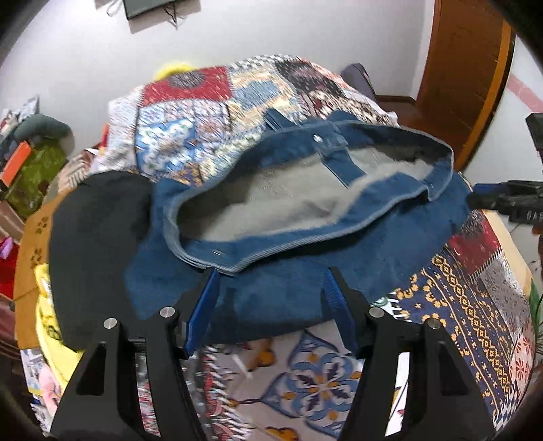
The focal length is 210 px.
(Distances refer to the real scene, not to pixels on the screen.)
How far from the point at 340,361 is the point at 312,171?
201 millimetres

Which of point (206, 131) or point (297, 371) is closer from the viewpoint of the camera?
point (297, 371)

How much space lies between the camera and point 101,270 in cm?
16.2

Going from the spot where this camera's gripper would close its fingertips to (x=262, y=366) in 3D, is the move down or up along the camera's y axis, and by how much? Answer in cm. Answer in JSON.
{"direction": "down", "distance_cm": 10.0}

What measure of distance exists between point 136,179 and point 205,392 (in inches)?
11.09

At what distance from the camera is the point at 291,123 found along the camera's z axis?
0.28 metres

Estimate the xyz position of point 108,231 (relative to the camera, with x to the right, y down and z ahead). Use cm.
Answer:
(-19.0, 1.5, 18.9)

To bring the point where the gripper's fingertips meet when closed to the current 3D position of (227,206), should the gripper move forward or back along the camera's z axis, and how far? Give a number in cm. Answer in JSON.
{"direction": "forward", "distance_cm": 8.1}

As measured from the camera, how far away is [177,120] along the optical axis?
0.39 m

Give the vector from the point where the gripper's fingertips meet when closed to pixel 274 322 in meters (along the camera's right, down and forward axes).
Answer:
(0.003, 0.043, 0.012)

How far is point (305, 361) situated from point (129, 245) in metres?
0.21

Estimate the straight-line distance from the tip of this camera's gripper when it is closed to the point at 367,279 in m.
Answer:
0.09

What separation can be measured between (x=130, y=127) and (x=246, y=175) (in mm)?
335

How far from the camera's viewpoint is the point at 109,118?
0.36m

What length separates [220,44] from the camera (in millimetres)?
880

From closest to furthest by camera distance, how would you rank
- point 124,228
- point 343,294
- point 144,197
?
point 343,294, point 124,228, point 144,197

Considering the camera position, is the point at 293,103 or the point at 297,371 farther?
the point at 293,103

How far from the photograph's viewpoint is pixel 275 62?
52.1 cm

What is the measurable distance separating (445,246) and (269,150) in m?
0.27

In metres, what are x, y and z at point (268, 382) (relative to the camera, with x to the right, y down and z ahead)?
(-0.002, 0.146, 0.144)

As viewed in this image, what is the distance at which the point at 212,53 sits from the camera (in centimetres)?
91.0

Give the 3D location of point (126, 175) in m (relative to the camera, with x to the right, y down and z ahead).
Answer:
(-0.208, -0.062, 0.242)

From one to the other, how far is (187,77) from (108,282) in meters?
0.55

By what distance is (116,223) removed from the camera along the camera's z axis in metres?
0.20

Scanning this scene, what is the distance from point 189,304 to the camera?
0.08m

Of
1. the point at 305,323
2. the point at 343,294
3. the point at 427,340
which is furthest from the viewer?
the point at 305,323

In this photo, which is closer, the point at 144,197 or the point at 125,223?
the point at 125,223
